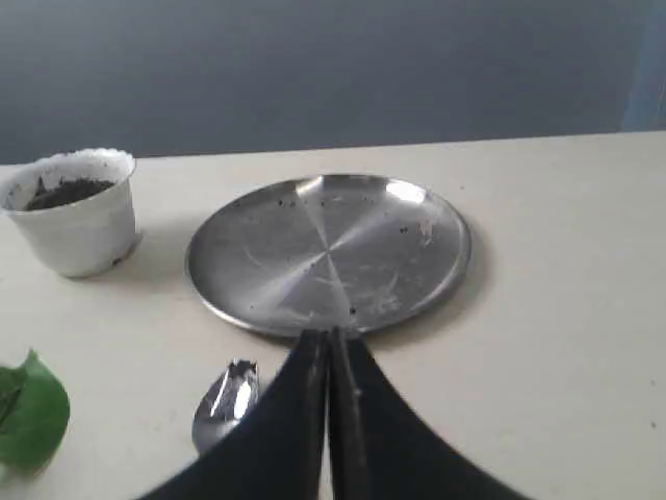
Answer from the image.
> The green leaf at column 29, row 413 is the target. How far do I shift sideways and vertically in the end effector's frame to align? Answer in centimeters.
The gripper should go 19.5 centimeters to the left and 16.0 centimeters down.
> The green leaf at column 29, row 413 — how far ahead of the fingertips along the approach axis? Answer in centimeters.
The green leaf at column 29, row 413 is 17.5 centimeters ahead.
